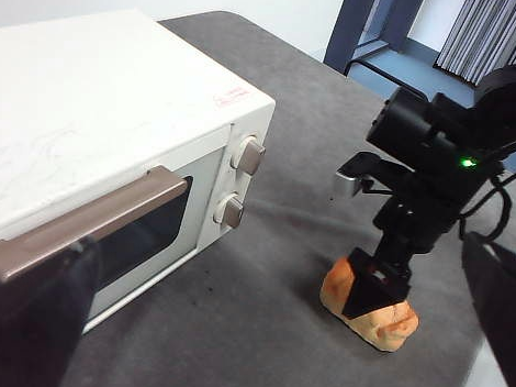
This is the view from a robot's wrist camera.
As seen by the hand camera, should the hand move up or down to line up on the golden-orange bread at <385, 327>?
Down.
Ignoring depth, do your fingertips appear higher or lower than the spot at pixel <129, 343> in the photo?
Higher.
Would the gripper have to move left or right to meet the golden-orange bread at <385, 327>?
Right.
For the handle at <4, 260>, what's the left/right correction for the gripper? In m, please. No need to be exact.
Left: 0.15 m.
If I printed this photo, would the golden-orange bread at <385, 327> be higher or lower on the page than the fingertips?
Lower.
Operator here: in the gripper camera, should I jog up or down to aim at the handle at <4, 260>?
Down.
